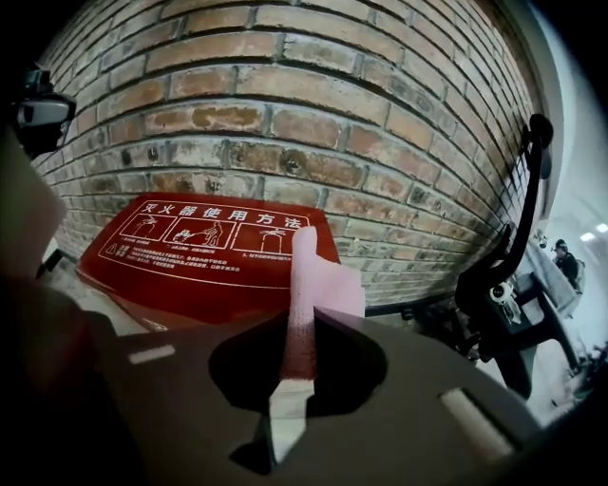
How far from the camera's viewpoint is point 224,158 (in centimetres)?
20.3

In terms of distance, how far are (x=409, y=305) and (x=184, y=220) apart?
3.490ft

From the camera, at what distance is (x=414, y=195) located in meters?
0.27

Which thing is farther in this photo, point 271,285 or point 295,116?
point 295,116

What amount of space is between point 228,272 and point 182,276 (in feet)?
0.15

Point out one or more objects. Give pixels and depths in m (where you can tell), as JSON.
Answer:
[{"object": "black office chair", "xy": [503, 274]}, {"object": "pink cloth", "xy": [308, 274], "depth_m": 0.100}]

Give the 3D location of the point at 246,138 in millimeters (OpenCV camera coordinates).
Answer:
(-91, -158, 189)

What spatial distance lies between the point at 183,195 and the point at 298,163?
0.21 m

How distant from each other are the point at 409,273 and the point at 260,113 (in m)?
0.66

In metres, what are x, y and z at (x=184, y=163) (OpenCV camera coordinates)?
(-0.213, -0.133, 0.195)

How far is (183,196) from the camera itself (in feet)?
0.65

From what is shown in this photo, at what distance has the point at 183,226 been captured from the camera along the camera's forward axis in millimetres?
152

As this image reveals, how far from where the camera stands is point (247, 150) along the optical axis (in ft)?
0.66

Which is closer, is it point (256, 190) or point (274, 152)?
point (274, 152)

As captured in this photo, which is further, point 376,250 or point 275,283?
point 376,250

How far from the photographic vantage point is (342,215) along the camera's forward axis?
11.65 inches

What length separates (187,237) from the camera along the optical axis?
14.2 cm

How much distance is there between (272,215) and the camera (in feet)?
0.68
